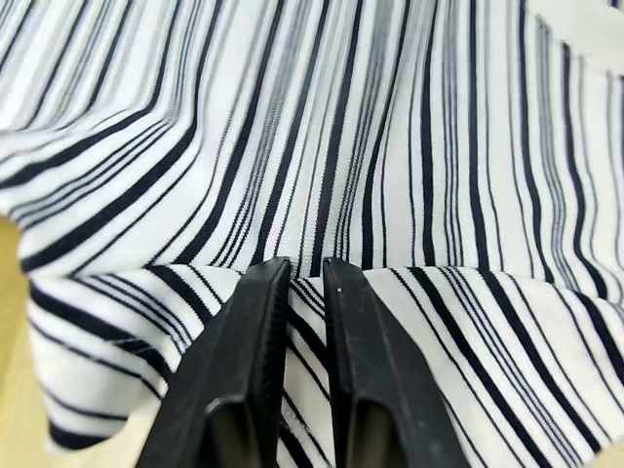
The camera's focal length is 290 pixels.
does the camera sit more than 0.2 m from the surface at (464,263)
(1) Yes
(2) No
(2) No
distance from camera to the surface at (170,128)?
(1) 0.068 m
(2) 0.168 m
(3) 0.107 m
(3) 0.107 m
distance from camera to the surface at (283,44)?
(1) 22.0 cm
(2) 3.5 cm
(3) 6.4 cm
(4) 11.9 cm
(4) 11.9 cm
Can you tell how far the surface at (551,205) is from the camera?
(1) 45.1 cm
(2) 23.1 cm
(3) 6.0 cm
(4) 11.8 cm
(4) 11.8 cm
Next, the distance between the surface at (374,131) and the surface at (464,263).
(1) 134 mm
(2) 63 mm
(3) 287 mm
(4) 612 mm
(2) 63 mm
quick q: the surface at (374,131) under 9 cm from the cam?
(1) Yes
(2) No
(2) No
